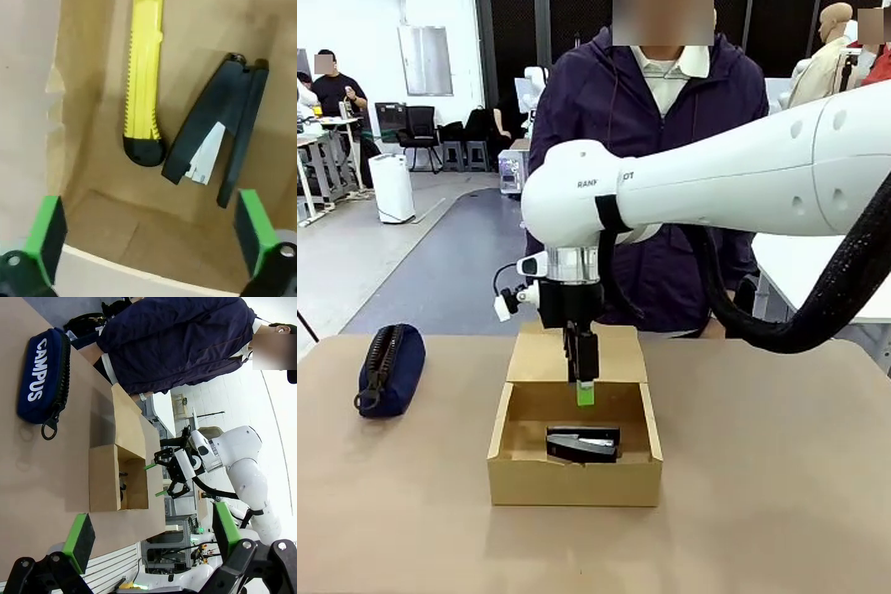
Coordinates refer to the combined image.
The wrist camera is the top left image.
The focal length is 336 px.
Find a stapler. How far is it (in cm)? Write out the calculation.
Location: (219, 132)
Edge pixels: (190, 110), (250, 136)
Apparent size = √((250 - 190)² + (136 - 110)²) = 65 px
Actual size ≈ 4.9 cm
Distance = focal length × actual size / apparent size = 336 × 4.9 / 65 = 25.3 cm
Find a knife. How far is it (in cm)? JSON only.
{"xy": [145, 75], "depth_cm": 26.2}
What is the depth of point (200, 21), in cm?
24.9
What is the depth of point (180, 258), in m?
0.26
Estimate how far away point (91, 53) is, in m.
0.25
